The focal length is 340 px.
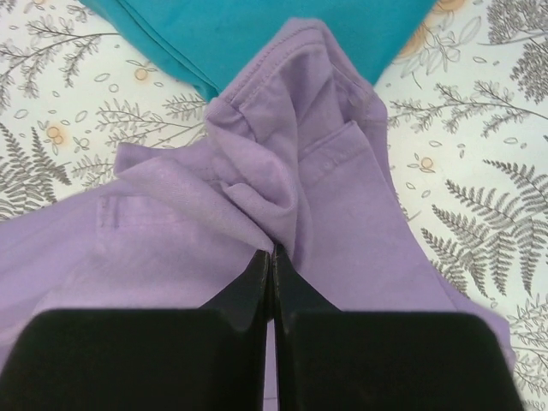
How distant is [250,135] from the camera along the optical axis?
0.576 feet

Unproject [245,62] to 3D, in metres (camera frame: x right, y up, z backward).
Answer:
(-0.018, 0.092, -0.210)

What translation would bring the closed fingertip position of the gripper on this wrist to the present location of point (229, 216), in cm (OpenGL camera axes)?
(-2.0, 1.6, -0.7)

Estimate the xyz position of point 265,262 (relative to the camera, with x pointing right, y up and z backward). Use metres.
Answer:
(-0.003, -0.019, -0.120)

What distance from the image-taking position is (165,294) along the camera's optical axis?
214mm

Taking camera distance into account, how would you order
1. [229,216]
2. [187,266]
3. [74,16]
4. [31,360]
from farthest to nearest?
[74,16] → [187,266] → [229,216] → [31,360]

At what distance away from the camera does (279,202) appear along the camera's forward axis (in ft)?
0.535

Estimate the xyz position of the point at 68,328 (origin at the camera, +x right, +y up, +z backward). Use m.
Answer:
(-0.020, -0.012, -0.033)

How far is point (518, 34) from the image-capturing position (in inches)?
8.75

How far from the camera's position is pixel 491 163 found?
0.756 ft

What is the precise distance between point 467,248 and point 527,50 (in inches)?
5.48

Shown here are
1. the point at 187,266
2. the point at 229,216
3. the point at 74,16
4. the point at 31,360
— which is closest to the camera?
the point at 31,360

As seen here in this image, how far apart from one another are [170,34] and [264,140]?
0.333 ft

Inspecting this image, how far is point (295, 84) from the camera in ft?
0.583

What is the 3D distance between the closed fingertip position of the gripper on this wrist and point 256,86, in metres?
0.081

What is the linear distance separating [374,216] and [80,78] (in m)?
0.228

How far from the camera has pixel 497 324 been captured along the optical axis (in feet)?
0.779

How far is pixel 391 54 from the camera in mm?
208

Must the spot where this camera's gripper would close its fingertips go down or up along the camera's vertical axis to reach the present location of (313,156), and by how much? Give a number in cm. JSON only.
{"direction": "up", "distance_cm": 5.2}

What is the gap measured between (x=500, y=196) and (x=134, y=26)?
0.272 metres

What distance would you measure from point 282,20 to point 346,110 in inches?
2.75

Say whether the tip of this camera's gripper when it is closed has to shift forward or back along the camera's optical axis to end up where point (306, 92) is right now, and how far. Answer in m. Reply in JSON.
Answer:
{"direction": "forward", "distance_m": 0.035}

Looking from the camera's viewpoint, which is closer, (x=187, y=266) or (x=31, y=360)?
(x=31, y=360)

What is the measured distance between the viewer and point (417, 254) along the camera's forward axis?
229 mm

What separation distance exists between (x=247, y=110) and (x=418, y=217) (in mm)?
145

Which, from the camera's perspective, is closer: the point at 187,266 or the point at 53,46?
the point at 187,266

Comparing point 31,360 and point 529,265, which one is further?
point 529,265
